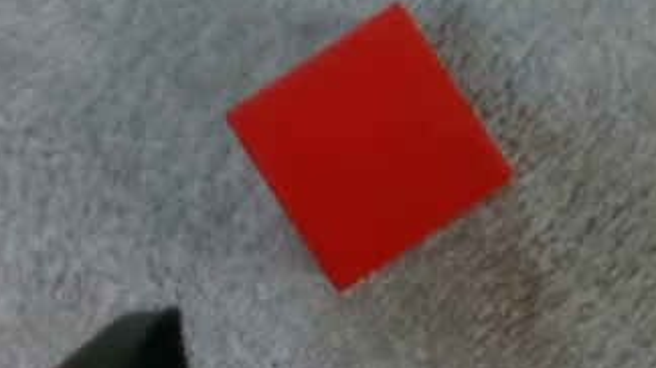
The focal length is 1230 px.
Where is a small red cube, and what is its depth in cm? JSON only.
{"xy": [369, 146], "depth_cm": 23.1}
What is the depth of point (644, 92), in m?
0.271
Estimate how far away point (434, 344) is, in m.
0.266
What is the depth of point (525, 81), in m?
0.271
